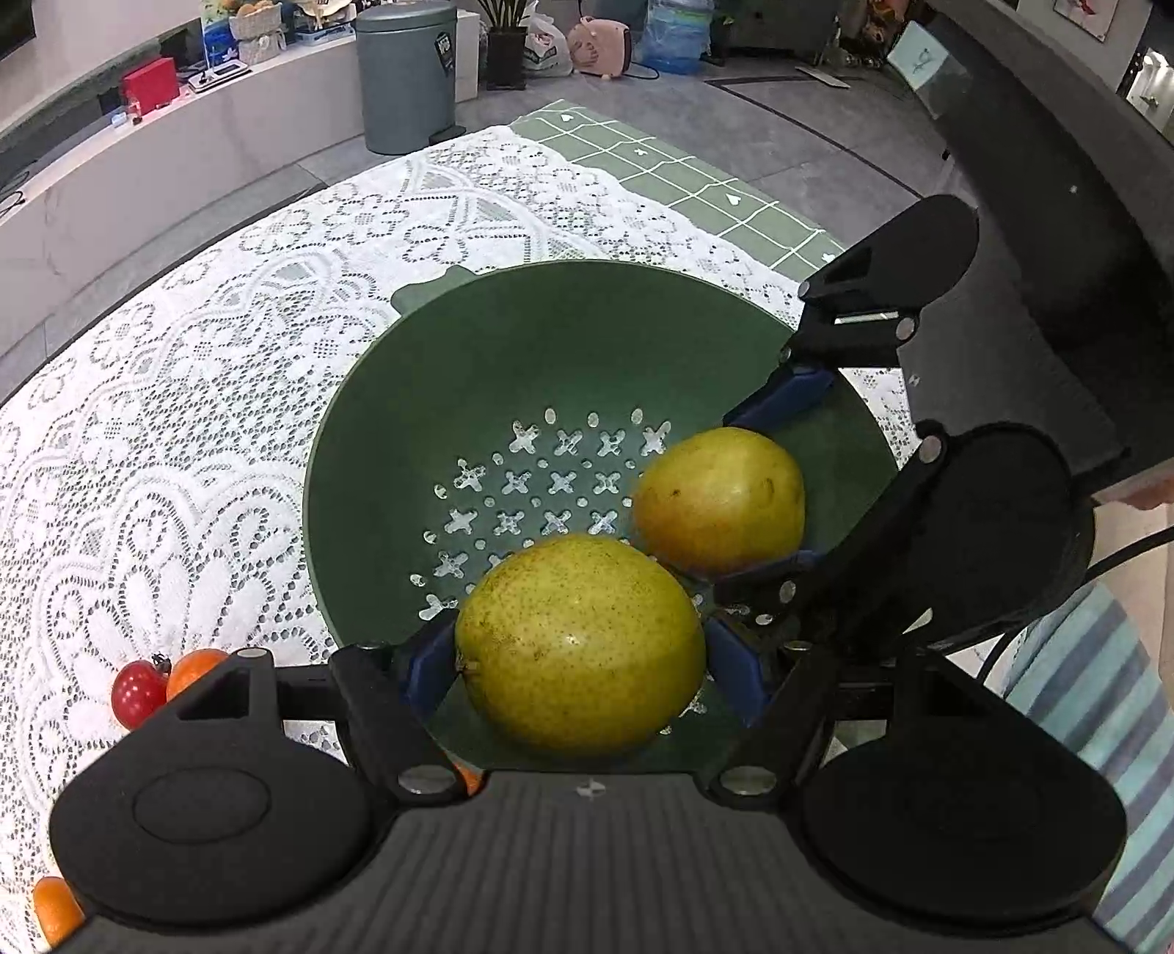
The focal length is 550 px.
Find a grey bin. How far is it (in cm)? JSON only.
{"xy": [408, 74], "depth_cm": 95.8}
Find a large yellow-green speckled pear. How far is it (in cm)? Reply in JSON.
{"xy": [580, 646], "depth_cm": 11.7}
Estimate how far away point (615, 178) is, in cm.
39.3
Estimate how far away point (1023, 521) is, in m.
0.090
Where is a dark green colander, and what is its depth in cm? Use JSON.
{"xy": [514, 353], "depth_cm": 21.9}
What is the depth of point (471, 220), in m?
0.344
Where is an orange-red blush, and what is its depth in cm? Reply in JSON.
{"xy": [720, 500], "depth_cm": 18.5}
